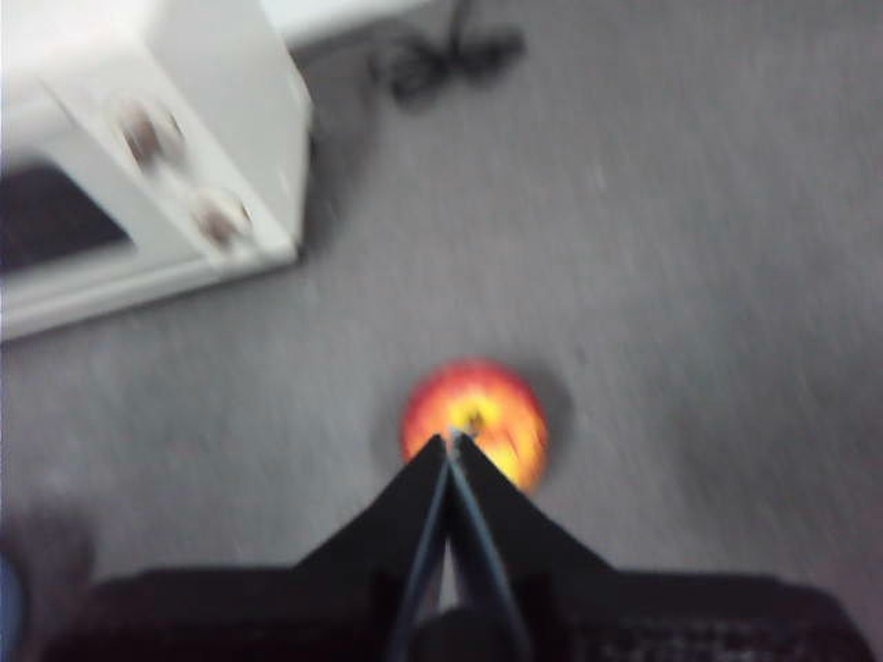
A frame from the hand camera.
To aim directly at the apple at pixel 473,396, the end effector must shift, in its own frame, down.
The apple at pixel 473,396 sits 16.2 centimeters from the gripper's fingertips.
